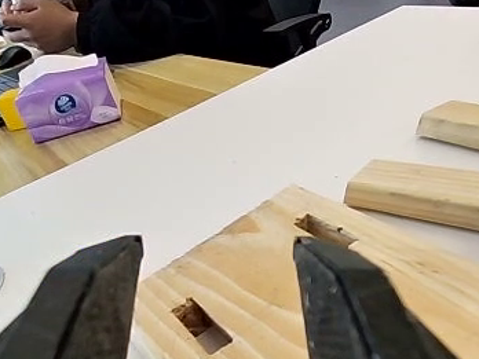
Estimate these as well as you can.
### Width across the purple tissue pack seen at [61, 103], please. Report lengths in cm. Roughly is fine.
8 cm

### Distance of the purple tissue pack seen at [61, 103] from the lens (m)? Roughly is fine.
0.53 m

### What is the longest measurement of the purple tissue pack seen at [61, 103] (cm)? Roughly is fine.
12 cm

